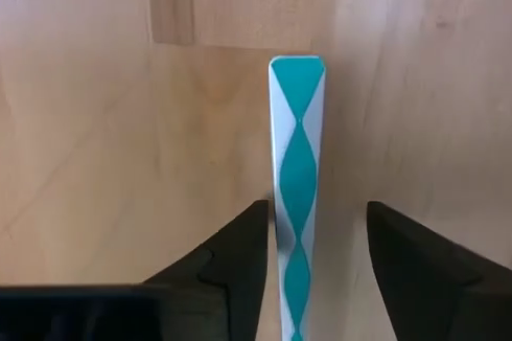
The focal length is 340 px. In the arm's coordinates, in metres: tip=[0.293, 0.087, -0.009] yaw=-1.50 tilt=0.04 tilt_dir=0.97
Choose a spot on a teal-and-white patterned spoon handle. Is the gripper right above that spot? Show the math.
Teal-and-white patterned spoon handle: pixel (296, 206)
Going straight down, the gripper lands at: (319, 214)
Gap right in the picture: about -0.007 m
Gap up in the picture: about 0.010 m
Picture right, in the arm's axes = (cos(yaw), sin(yaw)) = (cos(-1.50), sin(-1.50)) = (0.071, -0.997)
Picture up, in the arm's axes = (-sin(yaw), cos(yaw)) = (0.997, 0.071)
Move = gap right * picture right + gap up * picture up = -0.007 * (0.071, -0.997) + 0.010 * (0.997, 0.071) = (0.009, 0.008) m
Goal = tip + move = (0.293, 0.087) + (0.009, 0.008) = (0.302, 0.095) m
Distance to move = sqrt(0.009^2 + 0.008^2) = 0.012 m
Lined up (within 0.02 m)? 0.012 < 0.02, so yes
